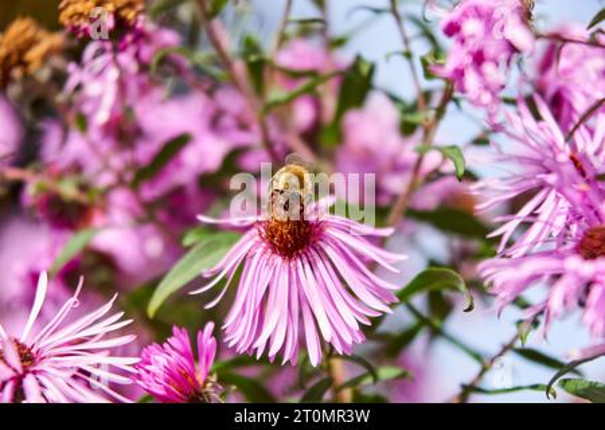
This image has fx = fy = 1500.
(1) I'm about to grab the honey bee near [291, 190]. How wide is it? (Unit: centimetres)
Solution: 0.8
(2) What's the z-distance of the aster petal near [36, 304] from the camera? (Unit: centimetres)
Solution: 27.4
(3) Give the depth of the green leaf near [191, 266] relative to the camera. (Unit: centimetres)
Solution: 29.7
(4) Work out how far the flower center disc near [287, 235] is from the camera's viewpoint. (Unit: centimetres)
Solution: 28.2
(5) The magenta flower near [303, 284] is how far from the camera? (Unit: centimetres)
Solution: 27.5
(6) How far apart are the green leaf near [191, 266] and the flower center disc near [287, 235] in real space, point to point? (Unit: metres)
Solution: 0.025
